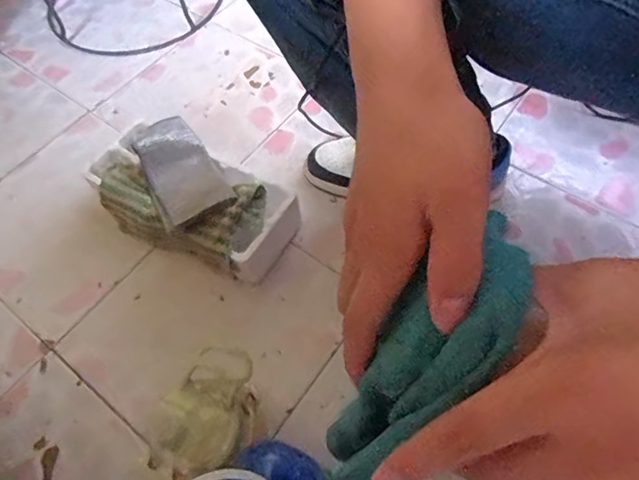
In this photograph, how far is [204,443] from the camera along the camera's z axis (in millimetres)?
403

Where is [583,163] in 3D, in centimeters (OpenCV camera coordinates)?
(40.2, -11.7, 68.1)

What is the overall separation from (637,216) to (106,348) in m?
0.746

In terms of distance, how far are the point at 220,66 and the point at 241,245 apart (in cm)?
42.8

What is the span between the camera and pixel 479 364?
7.79 inches

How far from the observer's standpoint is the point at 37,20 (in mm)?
933

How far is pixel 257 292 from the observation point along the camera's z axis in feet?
2.035

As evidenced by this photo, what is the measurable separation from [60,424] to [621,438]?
0.591 m

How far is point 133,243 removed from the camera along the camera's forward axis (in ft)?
2.187

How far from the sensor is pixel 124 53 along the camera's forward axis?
0.846 metres

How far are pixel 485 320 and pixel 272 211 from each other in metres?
0.399

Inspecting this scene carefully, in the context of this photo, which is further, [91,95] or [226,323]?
[91,95]

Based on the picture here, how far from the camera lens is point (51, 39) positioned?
896mm

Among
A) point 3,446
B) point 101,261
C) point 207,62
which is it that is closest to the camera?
point 3,446

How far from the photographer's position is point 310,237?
64.1 centimetres

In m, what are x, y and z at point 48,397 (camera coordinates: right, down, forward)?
(-0.335, 0.195, 0.568)

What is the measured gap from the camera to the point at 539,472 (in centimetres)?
17.5

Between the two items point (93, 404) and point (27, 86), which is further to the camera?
point (27, 86)

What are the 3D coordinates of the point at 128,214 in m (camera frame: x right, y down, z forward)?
(-0.258, -0.034, 0.613)

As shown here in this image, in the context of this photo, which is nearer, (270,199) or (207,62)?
(270,199)

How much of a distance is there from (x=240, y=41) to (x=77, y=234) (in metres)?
0.457

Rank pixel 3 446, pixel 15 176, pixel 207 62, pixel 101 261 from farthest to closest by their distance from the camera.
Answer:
pixel 207 62 > pixel 15 176 > pixel 101 261 > pixel 3 446

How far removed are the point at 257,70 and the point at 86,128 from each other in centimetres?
30.9
